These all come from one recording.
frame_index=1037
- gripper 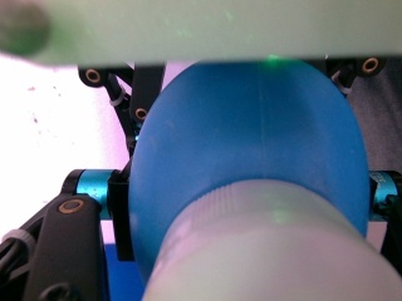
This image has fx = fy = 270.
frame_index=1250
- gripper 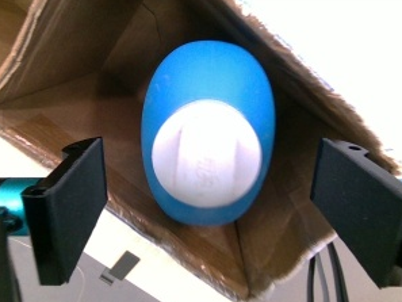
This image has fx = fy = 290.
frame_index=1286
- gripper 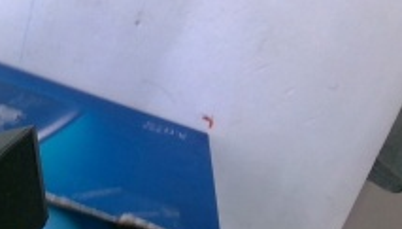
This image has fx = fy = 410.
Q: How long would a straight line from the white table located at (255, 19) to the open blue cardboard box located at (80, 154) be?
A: approximately 16.9 cm
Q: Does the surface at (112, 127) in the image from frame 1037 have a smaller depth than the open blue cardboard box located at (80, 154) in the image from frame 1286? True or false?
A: false
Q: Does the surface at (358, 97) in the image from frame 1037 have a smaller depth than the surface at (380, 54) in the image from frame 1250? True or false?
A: false
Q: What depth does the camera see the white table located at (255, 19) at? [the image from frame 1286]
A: approximately 31.0 cm
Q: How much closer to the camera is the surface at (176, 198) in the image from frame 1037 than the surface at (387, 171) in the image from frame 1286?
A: 36.2 cm
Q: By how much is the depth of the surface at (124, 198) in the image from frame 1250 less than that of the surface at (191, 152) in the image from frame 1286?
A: 13.9 cm
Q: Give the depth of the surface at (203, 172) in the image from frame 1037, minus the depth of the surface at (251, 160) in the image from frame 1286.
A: -26.5 cm
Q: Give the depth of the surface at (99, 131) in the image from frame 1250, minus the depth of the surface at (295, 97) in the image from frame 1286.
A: -15.6 cm
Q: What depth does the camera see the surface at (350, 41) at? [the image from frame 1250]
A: approximately 25.7 cm
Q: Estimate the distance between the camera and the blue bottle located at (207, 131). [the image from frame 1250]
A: approximately 10.1 cm
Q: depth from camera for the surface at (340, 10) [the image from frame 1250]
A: approximately 24.9 cm
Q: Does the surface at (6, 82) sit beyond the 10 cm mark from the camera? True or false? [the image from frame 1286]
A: true
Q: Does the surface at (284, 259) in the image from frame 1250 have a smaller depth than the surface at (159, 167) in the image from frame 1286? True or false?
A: true
